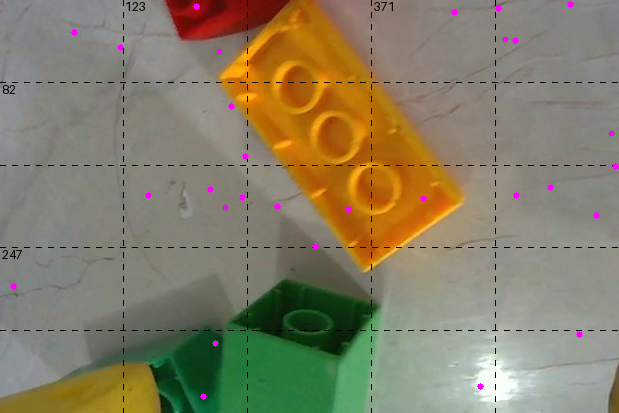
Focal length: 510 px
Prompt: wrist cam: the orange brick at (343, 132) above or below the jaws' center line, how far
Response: up 3.0 centimetres

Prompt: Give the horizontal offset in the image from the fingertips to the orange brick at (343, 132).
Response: left 1.0 centimetres

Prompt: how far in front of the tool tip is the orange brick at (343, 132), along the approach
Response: 5.5 centimetres

